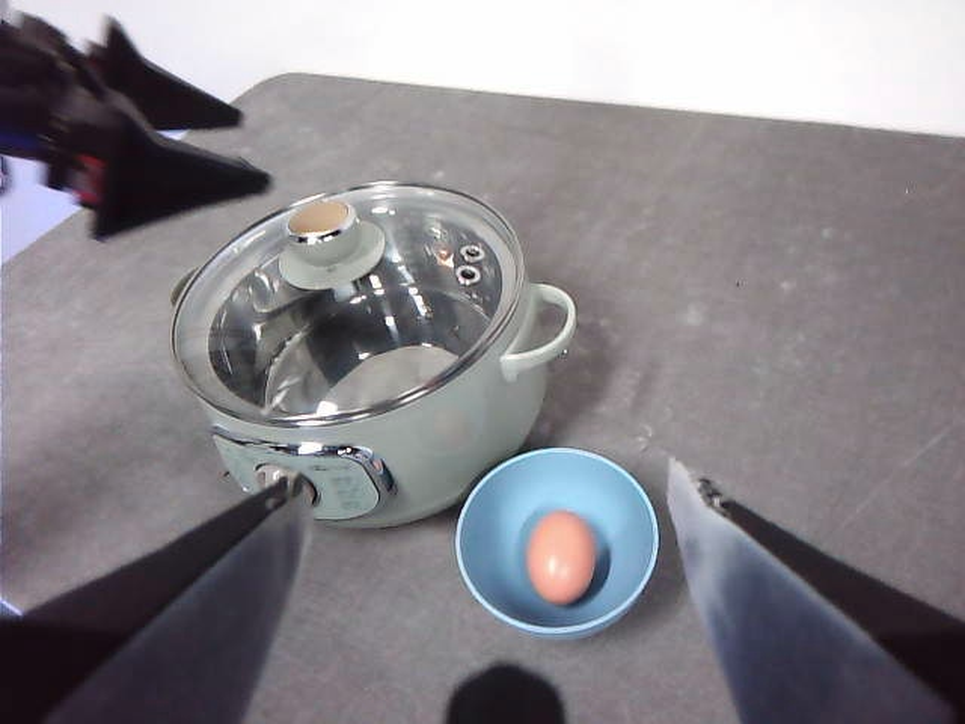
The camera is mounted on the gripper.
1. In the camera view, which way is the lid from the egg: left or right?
left
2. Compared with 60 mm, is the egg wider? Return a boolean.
false
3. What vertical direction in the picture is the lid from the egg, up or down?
up
